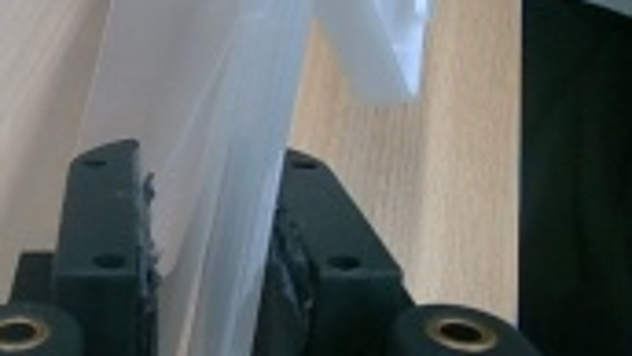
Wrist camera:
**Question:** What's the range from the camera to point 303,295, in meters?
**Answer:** That's 0.087 m.

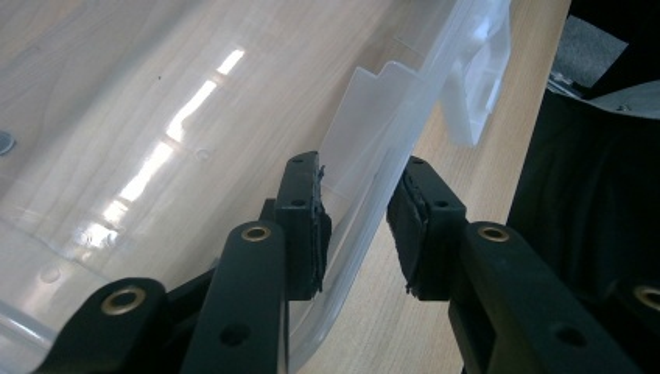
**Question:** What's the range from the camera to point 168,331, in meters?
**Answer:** That's 0.062 m.

